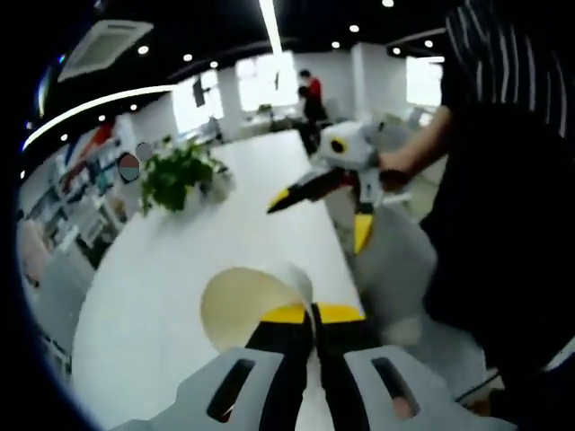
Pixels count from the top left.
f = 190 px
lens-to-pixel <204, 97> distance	151.1 cm
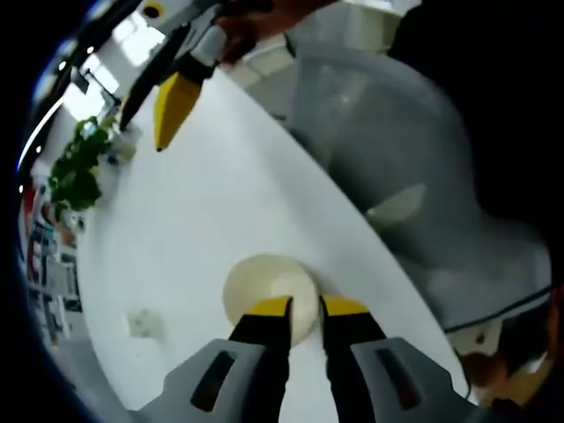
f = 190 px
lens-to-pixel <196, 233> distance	27.7 cm
